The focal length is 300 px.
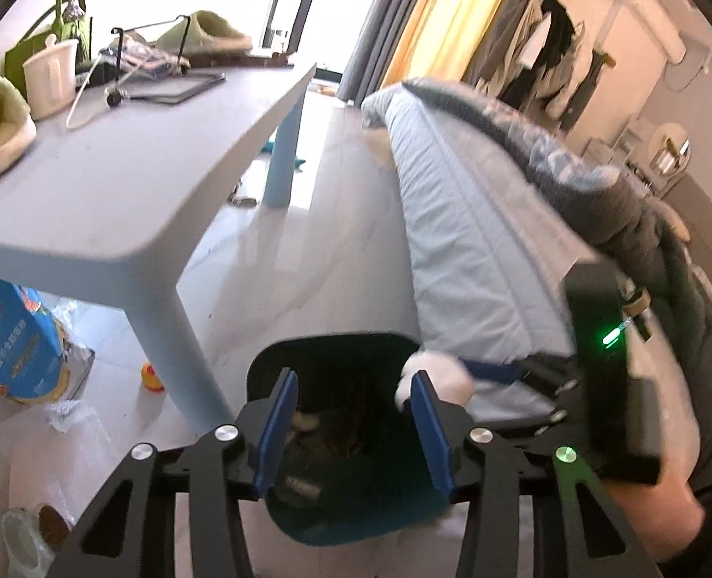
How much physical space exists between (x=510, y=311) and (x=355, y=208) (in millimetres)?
736

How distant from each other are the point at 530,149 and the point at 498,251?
0.940 ft

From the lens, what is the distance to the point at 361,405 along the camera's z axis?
0.503 meters

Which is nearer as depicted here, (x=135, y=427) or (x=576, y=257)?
(x=576, y=257)

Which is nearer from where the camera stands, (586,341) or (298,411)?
(586,341)

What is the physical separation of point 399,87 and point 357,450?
1.255 metres

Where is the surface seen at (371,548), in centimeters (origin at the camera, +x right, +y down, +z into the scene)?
(2.8, 46.2, 38.8)

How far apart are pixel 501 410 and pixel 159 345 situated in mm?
337

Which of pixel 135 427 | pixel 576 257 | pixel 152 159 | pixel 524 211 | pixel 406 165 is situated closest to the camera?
pixel 152 159

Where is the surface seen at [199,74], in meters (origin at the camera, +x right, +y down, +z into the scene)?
(-0.224, -0.315, 0.309)

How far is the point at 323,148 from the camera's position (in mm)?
1191

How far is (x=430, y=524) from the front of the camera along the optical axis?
0.785 ft

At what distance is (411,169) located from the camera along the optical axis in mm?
703

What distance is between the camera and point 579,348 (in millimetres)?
96

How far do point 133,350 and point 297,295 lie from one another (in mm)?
398

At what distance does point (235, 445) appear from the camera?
0.070m

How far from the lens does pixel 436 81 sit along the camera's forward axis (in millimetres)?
658

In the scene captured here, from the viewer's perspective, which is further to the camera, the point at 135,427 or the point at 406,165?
the point at 406,165

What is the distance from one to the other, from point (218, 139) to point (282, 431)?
229 millimetres

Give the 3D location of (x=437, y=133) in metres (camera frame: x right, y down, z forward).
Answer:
(0.192, -0.369, 0.628)

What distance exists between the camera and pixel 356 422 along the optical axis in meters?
0.521

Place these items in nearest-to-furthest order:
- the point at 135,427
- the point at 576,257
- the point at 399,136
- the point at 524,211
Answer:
the point at 576,257
the point at 524,211
the point at 135,427
the point at 399,136

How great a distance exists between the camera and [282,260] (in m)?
0.746
